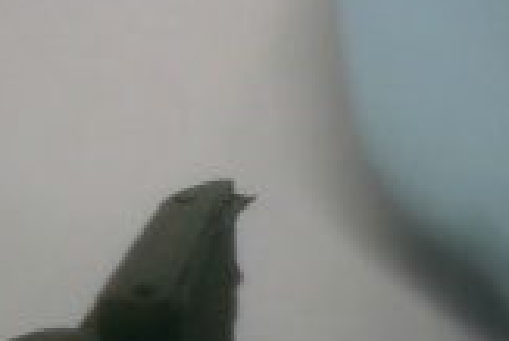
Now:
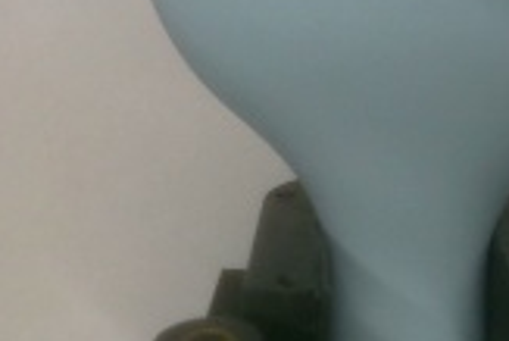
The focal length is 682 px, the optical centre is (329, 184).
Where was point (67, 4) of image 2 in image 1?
out of view
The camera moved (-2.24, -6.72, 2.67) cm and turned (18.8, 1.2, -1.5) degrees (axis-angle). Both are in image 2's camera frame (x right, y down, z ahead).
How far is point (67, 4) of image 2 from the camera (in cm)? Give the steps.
Match in image 1: out of view, so can't triangulate
Depth ≈ 24.6 cm
